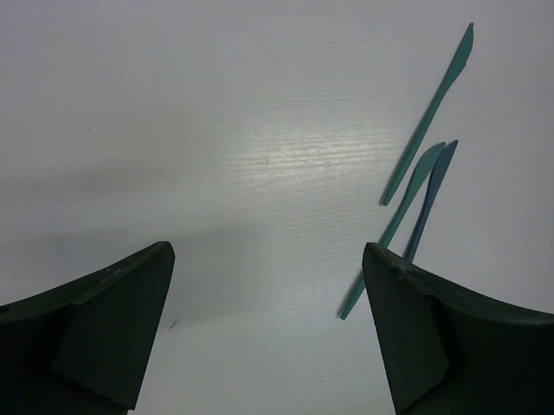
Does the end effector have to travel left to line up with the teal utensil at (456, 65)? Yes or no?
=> no
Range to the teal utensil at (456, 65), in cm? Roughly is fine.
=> ~31 centimetres
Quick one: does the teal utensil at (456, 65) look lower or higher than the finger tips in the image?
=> higher
